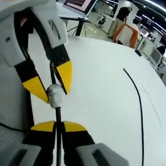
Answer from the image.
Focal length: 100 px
[INFO] the point at [13, 46] range from camera: 76 mm.
[INFO] camera-to-point at [129, 103] distance: 364 mm.
[INFO] measured depth of the point at [121, 40]: 2301 mm.
[INFO] the point at [25, 102] z-depth: 222 mm.
